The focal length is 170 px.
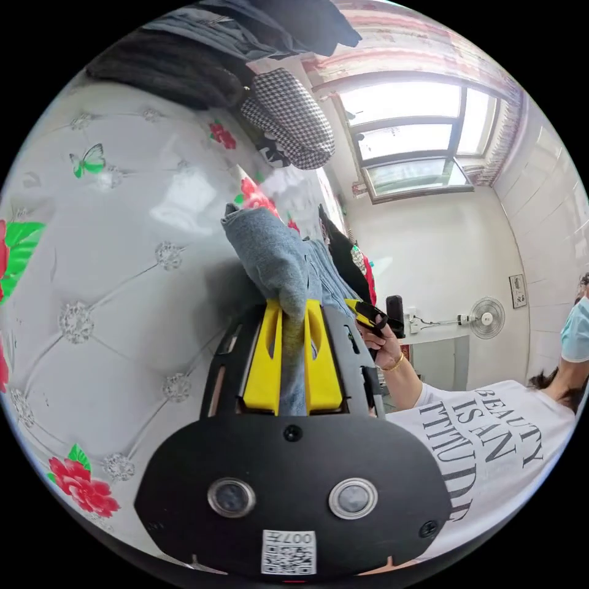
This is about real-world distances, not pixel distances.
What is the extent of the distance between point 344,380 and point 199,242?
0.238m

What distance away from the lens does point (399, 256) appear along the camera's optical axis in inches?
79.80

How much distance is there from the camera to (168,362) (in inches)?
5.88

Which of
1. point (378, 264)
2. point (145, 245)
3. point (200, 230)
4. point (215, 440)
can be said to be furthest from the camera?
point (378, 264)

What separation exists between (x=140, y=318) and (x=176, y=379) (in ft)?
0.251

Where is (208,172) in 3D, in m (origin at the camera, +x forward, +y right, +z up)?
(0.224, -0.148, 0.216)

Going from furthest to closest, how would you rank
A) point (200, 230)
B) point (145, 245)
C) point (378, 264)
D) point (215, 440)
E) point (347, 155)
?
point (378, 264), point (347, 155), point (200, 230), point (145, 245), point (215, 440)

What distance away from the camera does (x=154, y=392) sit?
0.414ft

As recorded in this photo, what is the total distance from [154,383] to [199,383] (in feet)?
0.193

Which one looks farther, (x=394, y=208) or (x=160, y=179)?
(x=394, y=208)

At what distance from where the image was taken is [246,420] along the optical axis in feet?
0.161

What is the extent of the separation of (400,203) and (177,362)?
8.824 feet

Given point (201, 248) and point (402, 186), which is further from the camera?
point (402, 186)

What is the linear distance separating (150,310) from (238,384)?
14.9 centimetres

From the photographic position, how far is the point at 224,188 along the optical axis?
0.857 ft

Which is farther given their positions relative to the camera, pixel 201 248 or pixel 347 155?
pixel 347 155

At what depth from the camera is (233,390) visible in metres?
0.064

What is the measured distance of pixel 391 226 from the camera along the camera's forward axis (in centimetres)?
201.2

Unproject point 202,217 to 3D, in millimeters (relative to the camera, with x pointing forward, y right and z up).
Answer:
(216, -137, 120)

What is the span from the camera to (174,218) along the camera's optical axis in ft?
0.571

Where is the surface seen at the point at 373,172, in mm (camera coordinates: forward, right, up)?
(1898, 1106, 1792)

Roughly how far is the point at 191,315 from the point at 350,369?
0.625ft

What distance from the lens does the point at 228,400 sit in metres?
0.060
